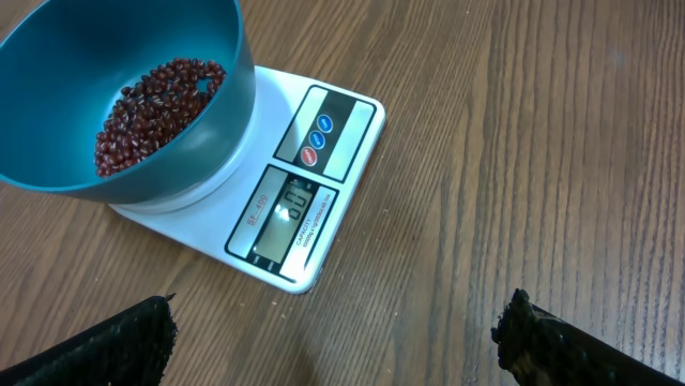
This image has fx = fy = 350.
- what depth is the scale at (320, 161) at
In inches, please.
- around 9.8 inches
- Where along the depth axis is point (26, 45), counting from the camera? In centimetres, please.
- around 22.6 centimetres
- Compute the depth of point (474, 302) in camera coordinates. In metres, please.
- around 0.214 metres
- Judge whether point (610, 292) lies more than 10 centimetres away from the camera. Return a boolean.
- true
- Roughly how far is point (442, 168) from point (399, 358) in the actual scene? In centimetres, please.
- around 13.0 centimetres
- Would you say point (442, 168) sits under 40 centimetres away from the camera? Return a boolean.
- true
